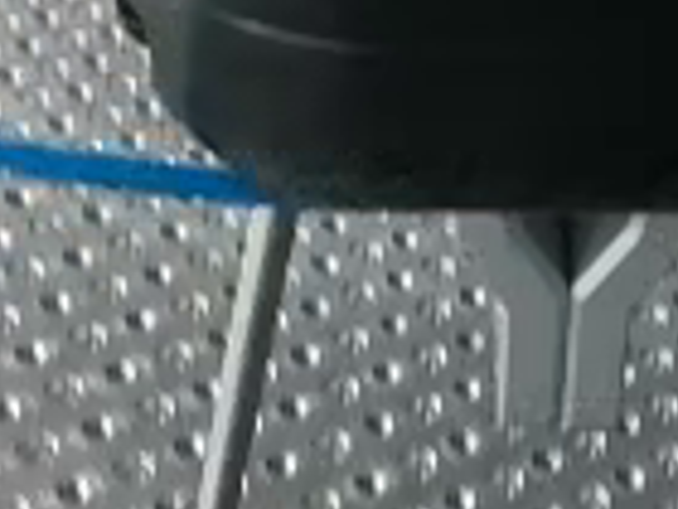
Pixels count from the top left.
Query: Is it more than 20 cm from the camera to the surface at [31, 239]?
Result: Yep.
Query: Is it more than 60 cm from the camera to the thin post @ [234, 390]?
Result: Nope.
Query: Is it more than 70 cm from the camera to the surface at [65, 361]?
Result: Nope.
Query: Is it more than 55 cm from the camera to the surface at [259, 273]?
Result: Nope.
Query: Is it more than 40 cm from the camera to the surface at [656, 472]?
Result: Nope.
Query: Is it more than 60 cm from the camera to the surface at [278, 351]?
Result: Nope.
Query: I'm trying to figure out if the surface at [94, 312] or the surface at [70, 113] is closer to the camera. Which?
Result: The surface at [94, 312].
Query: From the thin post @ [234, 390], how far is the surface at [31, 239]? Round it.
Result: 12 cm.
